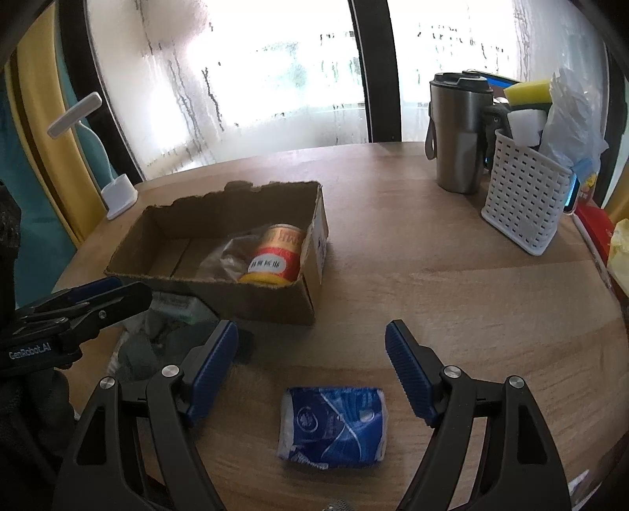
For the log: distance between point <495, 232> and the steel tumbler located at <458, 133>? No need to be exact.

13 centimeters

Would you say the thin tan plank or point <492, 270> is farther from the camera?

no thin tan plank in this image

what depth is the open cardboard box located at <274, 302> at
No need to be exact.

18 centimeters

In three-dimensional space, how far apart are point <191, 267> and the blue tissue pack located at <332, 426>? No need to be exact.

25 centimeters

